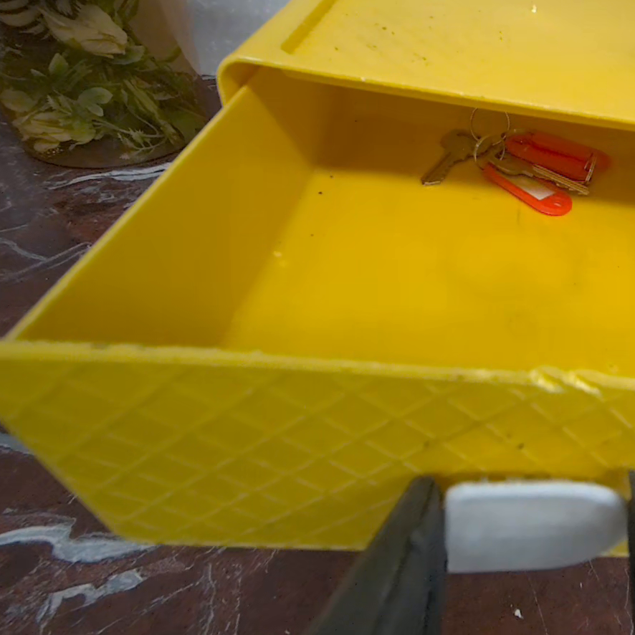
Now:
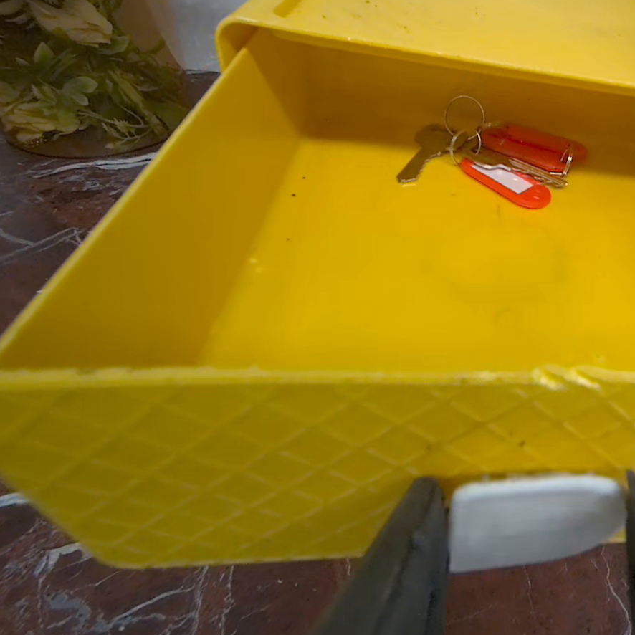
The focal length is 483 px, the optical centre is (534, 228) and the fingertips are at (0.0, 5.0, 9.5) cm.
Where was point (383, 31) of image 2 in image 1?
[400, 65]
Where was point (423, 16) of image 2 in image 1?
[443, 43]
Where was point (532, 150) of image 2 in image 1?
[556, 157]
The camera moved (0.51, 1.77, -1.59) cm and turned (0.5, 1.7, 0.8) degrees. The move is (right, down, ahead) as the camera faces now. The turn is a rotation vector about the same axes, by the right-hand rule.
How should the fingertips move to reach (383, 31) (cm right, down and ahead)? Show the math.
Same point in image 1: (400, 65)
Lens distortion: small, but non-square pixels can throw off triangulation
Depth ≈ 17.1 cm
Right of the camera ≈ -5.4 cm
Down from the camera ≈ -6.5 cm
Offset = (right, down, depth) - fingertips = (-5.4, -6.5, 17.1) - (0.0, 5.0, 9.5) = (-5.4, -11.5, 7.6) cm
Would the fingertips close on that exact spot? no
